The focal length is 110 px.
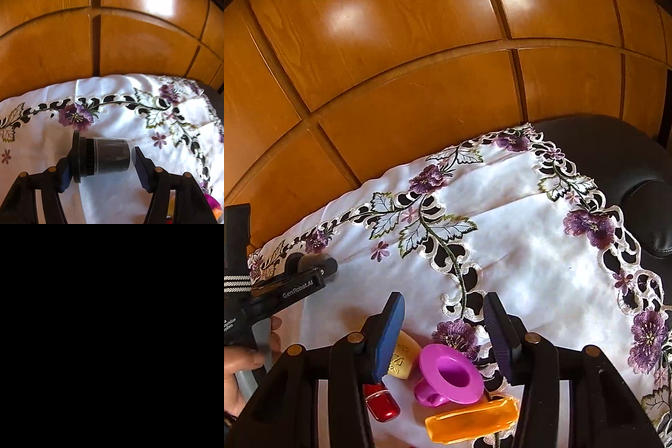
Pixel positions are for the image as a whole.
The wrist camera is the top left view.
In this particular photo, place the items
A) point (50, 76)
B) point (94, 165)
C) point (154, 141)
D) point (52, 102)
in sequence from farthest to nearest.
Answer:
point (50, 76) → point (52, 102) → point (154, 141) → point (94, 165)

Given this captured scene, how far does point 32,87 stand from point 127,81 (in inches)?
10.22

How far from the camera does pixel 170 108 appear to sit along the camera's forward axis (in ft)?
0.663

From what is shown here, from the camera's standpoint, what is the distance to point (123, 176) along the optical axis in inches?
4.71

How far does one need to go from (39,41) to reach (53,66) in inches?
3.02

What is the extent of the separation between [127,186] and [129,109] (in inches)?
4.93

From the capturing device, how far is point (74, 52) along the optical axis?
0.211 meters

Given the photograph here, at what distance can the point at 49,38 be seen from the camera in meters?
0.159

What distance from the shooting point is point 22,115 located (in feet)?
0.495

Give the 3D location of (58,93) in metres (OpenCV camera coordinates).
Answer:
(-0.105, -0.038, 0.192)

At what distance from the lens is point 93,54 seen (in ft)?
0.761

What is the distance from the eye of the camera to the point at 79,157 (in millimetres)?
86

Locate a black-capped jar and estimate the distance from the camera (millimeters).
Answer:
(102,156), 95 millimeters

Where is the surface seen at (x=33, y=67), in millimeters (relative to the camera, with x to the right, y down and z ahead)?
(-191, -117, 193)

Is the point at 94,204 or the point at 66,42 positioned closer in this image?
the point at 94,204

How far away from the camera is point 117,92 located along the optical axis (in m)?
0.206

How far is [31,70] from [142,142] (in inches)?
11.64

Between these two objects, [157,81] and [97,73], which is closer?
[157,81]
